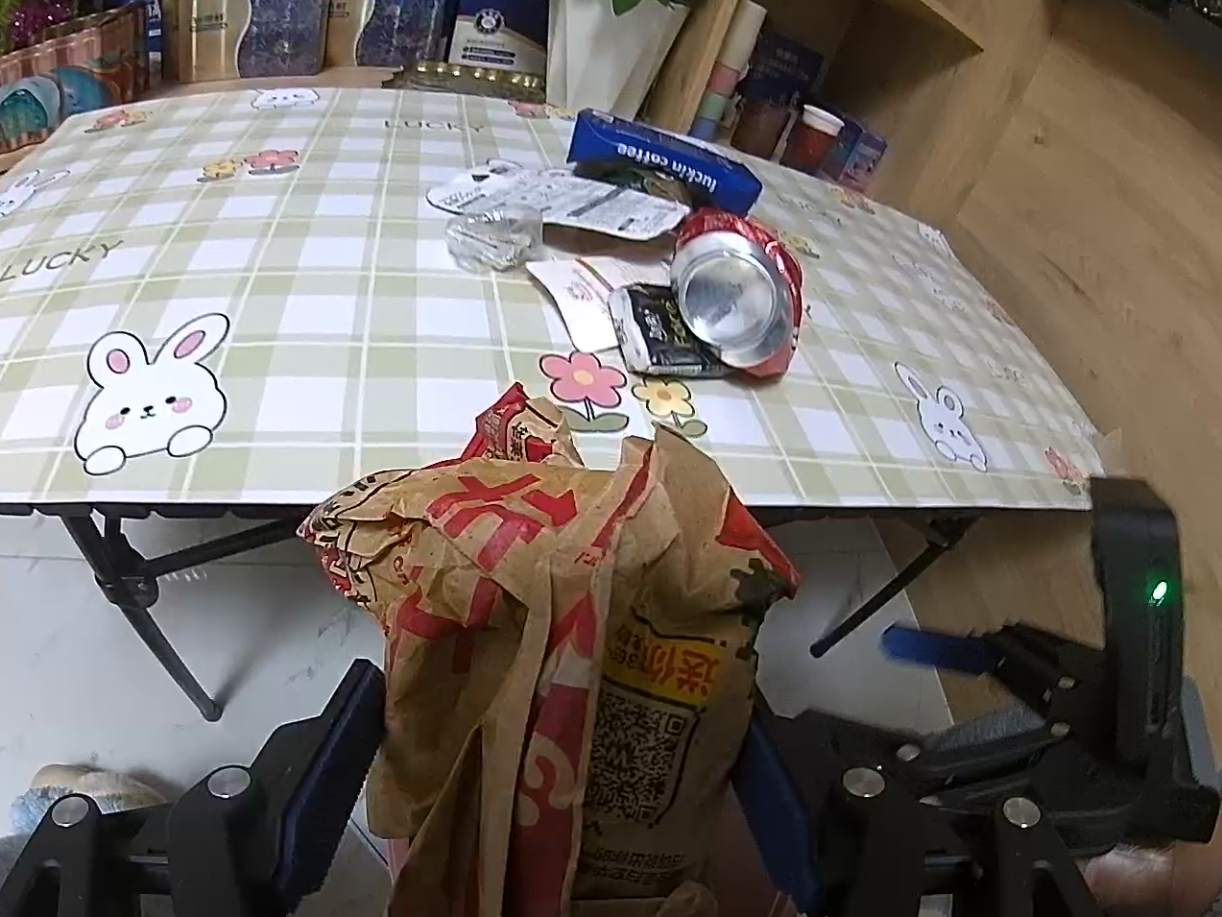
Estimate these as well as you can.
width (the small dark packet) ... 2.2 in.
distant one of the crumpled brown-and-red paper bag, the small dark packet ... The small dark packet.
the blue carton range from camera ... 14.3 in.
